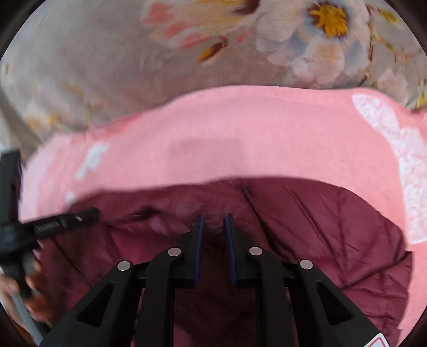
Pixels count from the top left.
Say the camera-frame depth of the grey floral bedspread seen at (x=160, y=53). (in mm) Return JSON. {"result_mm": 185}
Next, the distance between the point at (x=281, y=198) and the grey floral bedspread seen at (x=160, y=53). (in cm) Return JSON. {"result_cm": 25.3}
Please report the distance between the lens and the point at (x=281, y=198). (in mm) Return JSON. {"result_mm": 143}
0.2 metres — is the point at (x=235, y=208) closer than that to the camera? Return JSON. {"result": true}
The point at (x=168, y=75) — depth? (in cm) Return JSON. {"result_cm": 22.9}
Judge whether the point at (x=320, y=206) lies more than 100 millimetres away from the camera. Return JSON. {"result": true}
